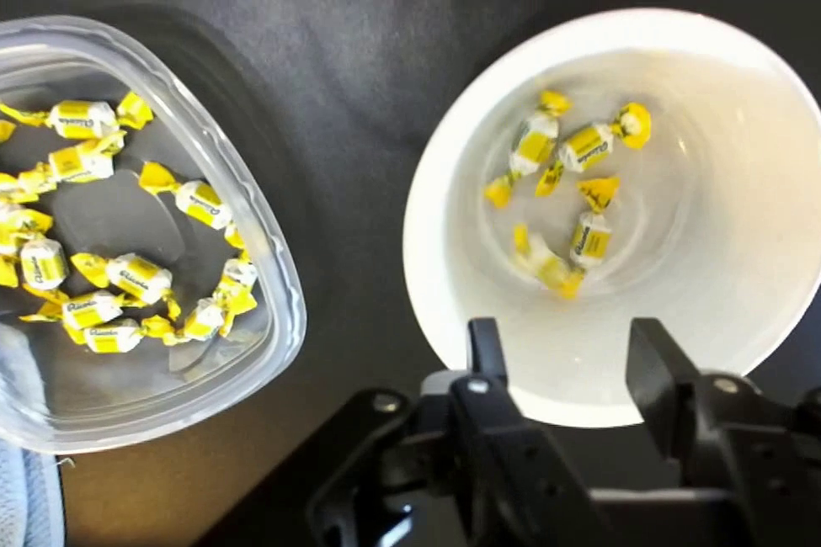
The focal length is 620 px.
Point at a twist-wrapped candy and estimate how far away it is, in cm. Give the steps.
Location: (586, 146)
Endpoints: (543, 174), (650, 117)
Apparent span = sqrt((650 - 543)**2 + (174 - 117)**2) = 121 px
Real span ~ 5.1 cm
Depth = focal length * real span / apparent span = 620 * 5.1 / 121 = 26.1 cm
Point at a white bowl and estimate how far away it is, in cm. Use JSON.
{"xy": [725, 207], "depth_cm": 27.0}
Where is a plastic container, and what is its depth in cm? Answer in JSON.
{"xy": [119, 398], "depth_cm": 33.8}
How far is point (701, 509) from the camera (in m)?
0.094
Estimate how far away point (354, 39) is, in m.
0.269
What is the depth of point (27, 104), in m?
0.276
